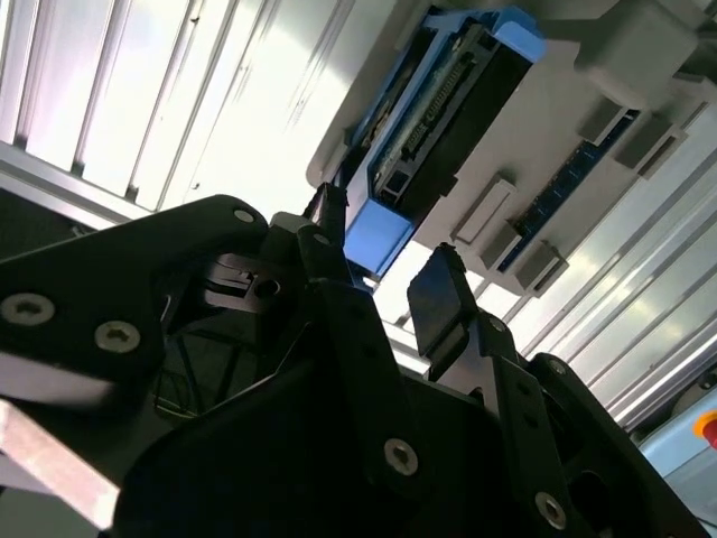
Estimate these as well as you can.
Operator: From where the camera stands, is point (389, 61) or point (629, 232) closer?
Robot: point (389, 61)
Operator: Next, the distance between point (101, 438) and point (438, 352). (Unit: inches) Digits only.
Robot: 3.5
Operator: Does point (101, 438) fall at a range of less than 3 inches from the camera? Reply YES or NO.
Robot: YES.
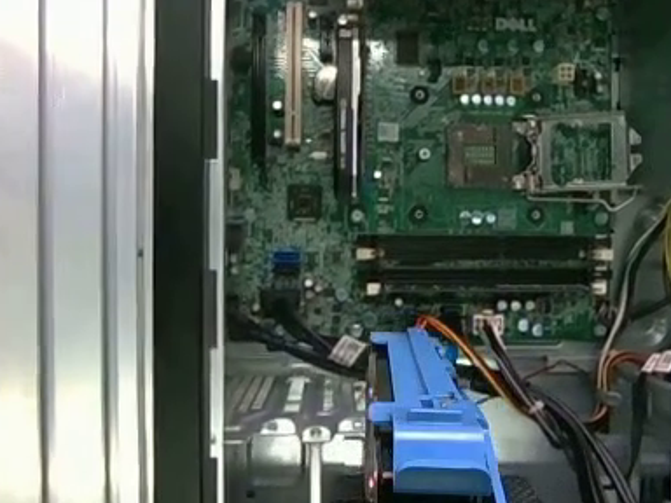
Operator: Next, the distance between point (34, 11) and point (231, 257). (Unit: inches) Digits only.
Robot: 8.1
Operator: Does point (381, 196) fall at a range of less than 10 inches from the camera? Reply YES or NO.
Robot: NO.
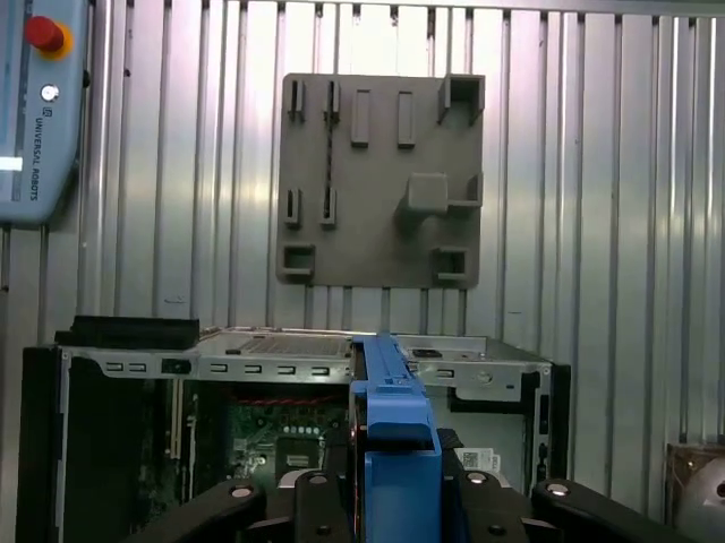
Operator: Next, the distance between point (28, 226) and point (488, 296). (Unit: inches) Digits only.
Robot: 19.2
Operator: Does point (460, 427) fall at a range of less than 30 inches from the camera? Reply YES or NO.
Robot: YES.
